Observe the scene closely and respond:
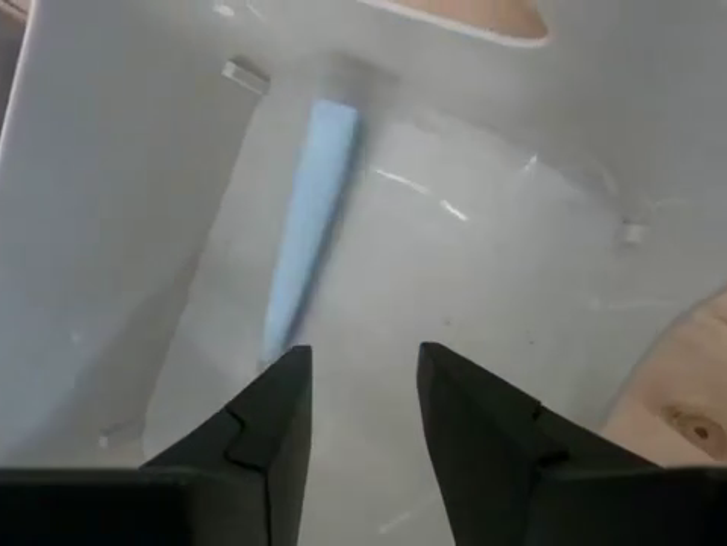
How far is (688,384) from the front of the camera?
0.435ft

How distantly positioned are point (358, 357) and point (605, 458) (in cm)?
10.3

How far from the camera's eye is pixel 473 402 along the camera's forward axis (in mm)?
78

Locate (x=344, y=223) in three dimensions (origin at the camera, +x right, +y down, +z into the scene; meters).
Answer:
(-0.006, -0.016, 0.158)

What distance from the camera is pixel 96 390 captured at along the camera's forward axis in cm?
16.4

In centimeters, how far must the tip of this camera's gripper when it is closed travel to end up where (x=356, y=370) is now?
5.1

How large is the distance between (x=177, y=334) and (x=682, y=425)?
16.3 cm

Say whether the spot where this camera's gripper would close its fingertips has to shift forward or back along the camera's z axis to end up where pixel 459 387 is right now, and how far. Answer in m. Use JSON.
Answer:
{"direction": "back", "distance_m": 0.027}

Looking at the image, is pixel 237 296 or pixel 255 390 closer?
pixel 255 390

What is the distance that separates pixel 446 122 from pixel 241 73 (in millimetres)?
66

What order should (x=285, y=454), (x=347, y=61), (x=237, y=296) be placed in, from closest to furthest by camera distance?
(x=285, y=454) < (x=347, y=61) < (x=237, y=296)

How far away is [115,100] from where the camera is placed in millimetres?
124

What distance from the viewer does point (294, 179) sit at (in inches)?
6.37

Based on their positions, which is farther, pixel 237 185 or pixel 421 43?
pixel 237 185

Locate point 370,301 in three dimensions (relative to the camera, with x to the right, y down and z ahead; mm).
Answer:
(2, 9, 157)

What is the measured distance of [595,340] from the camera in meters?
0.138

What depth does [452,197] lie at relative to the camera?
14.7cm

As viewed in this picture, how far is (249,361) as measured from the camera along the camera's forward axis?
0.570 feet

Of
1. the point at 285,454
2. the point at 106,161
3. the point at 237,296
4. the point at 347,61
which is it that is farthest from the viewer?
the point at 237,296

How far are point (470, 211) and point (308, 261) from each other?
5.4cm

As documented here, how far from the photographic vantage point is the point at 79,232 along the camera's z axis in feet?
0.425

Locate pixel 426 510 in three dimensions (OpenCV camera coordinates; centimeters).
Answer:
(1.9, 7.4, 15.4)

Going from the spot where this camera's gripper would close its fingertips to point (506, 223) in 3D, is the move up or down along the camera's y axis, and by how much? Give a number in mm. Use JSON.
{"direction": "up", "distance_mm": 34}

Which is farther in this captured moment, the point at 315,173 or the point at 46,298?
the point at 315,173

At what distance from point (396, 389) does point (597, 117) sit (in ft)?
0.307

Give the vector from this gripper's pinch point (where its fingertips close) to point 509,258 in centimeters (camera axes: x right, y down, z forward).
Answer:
(4.0, -2.4, 3.2)

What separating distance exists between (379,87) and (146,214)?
0.269 ft
